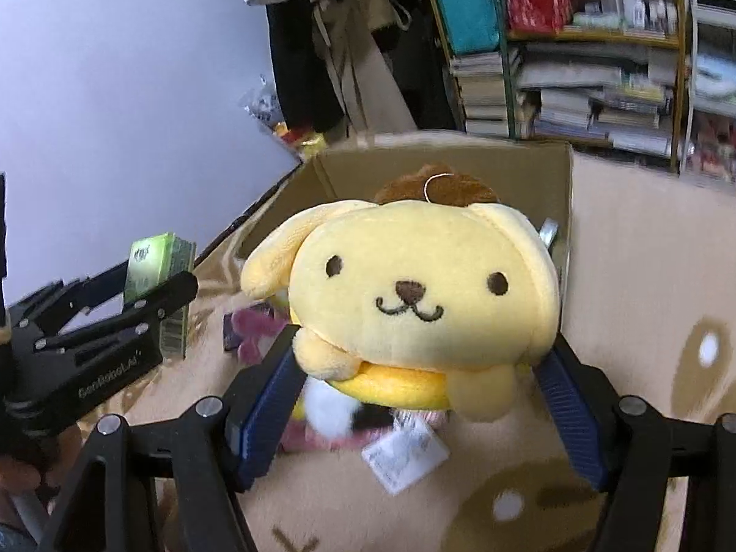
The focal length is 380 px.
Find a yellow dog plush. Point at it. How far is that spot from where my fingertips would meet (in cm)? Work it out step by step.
Where the fingertips would meet: pixel (424, 336), depth ≈ 12.9 cm
Yellow dog plush: pixel (417, 305), depth ≈ 9.8 cm
Ahead = object depth − fingertip depth = 9.8 − 12.9 = -3.1 cm
Right of the fingertips ≈ -0.2 cm
Down from the fingertips ≈ -1.7 cm
Distance = √(ahead² + right² + down²) = √((-3.1)² + (-0.2)² + (-1.7)²) = 3.5 cm
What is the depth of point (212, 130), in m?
1.095
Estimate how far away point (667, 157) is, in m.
0.901
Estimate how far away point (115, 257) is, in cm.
92.3
